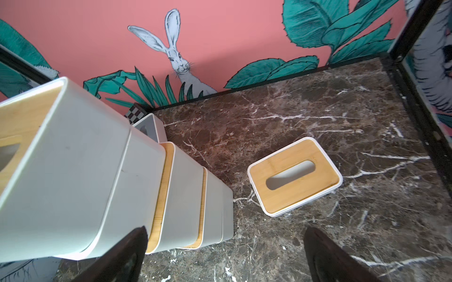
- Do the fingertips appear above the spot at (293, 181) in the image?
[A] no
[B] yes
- [A]
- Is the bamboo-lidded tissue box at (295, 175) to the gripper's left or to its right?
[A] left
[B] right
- [B]
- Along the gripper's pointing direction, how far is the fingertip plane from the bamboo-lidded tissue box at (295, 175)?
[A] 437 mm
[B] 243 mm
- [B]
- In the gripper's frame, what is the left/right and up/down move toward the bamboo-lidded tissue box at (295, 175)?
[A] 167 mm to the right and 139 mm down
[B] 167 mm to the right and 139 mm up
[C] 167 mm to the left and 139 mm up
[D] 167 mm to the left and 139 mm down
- [A]
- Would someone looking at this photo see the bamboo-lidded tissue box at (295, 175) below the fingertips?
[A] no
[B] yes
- [A]
